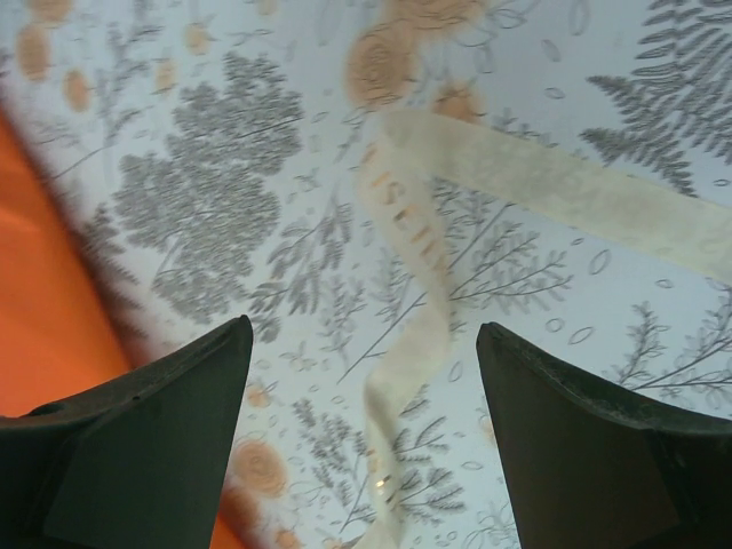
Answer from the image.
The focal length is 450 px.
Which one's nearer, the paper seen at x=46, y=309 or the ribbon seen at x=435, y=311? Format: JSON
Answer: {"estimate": "ribbon"}
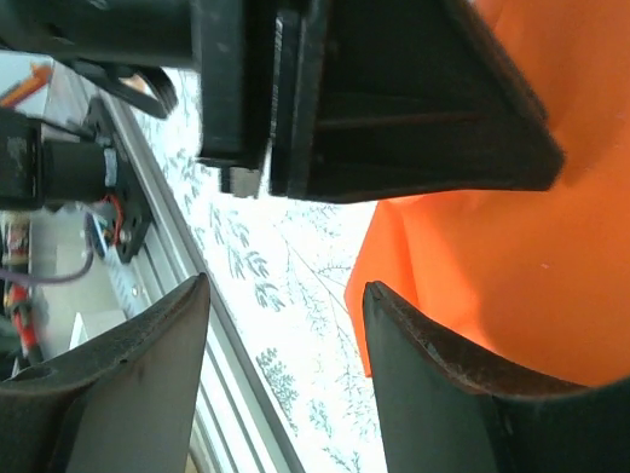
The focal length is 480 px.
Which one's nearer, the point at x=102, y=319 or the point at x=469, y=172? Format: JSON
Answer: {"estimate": "point at x=469, y=172"}
